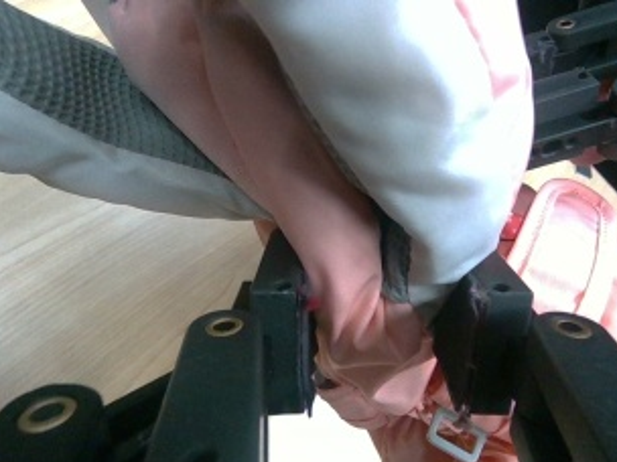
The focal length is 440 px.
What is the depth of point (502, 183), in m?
0.074
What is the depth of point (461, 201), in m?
0.072
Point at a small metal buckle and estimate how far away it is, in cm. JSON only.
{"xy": [445, 416], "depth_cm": 9.5}
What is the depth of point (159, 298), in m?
0.236
